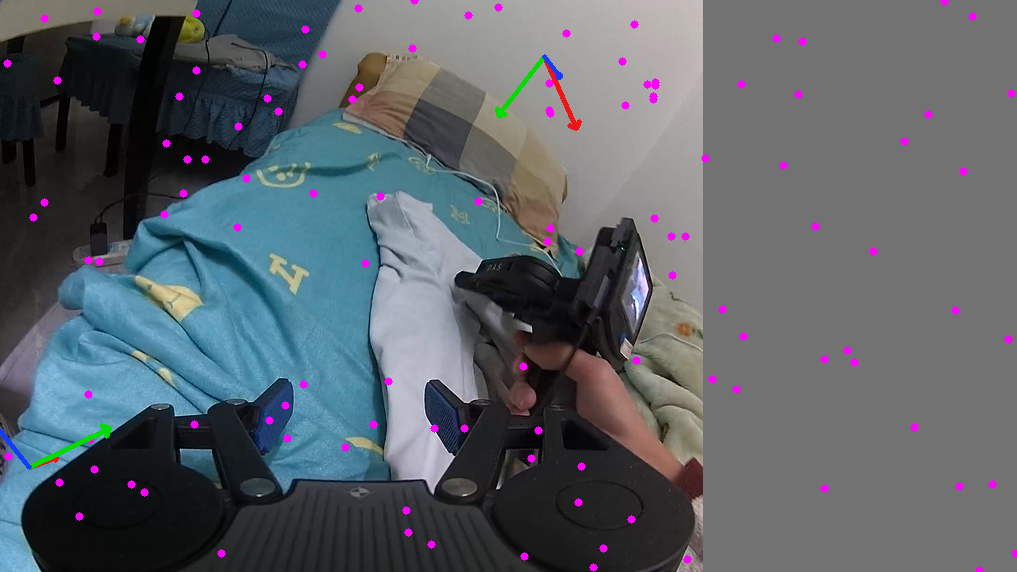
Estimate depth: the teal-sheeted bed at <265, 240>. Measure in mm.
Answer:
Roughly 343 mm from the viewpoint.
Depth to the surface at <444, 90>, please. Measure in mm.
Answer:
862 mm.
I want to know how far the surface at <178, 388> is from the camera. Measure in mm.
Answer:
187 mm.
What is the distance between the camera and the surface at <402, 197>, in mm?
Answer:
That's 419 mm.
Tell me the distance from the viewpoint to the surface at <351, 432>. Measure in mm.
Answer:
Depth: 216 mm.
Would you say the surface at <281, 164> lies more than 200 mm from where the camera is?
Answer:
Yes.
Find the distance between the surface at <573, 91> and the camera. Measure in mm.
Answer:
The depth is 911 mm.
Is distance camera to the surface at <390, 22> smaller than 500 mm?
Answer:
No.
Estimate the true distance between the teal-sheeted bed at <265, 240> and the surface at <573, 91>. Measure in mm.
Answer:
My estimate is 1251 mm.
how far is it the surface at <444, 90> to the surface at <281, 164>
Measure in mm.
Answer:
~681 mm
